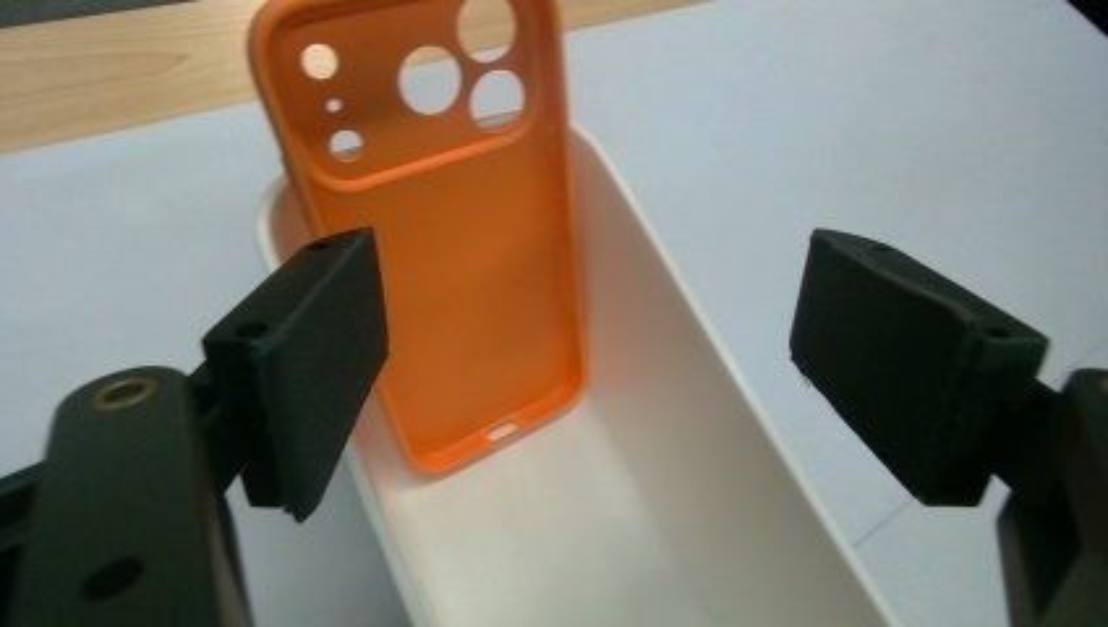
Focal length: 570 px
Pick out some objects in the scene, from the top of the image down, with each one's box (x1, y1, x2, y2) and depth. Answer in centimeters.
- orange phone case: [248, 0, 585, 473]; 16.4 cm
- white plastic box: [348, 131, 894, 627]; 20.5 cm

